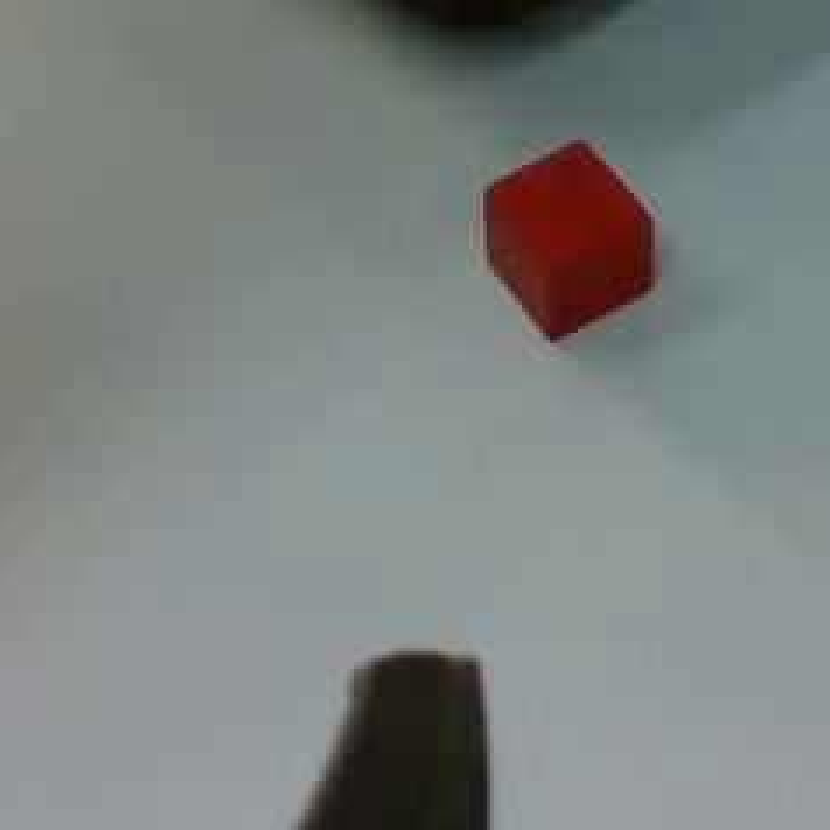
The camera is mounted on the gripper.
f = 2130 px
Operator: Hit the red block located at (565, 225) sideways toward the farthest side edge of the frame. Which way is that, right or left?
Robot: left
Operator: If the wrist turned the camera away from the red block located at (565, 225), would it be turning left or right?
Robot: left
